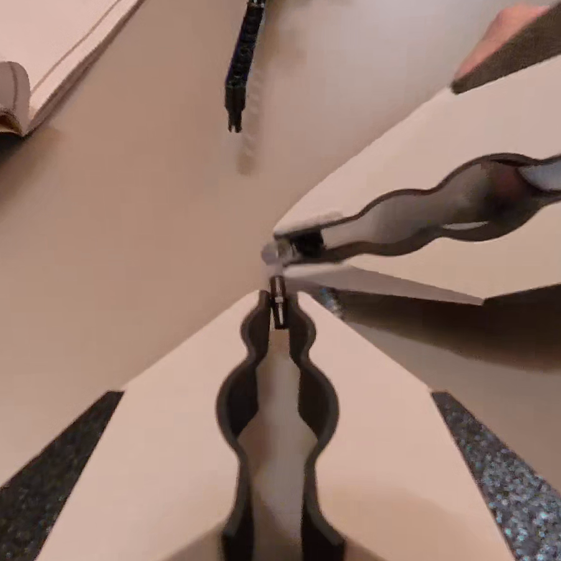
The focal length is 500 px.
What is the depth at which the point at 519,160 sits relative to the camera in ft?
0.489

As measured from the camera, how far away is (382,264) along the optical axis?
15.6 centimetres

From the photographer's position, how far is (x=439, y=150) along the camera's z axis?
0.492 feet

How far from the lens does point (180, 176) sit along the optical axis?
19.7cm

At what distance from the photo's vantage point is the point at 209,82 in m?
0.227

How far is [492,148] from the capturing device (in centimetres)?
14.9

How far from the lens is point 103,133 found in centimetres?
19.6

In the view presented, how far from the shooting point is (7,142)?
0.182m
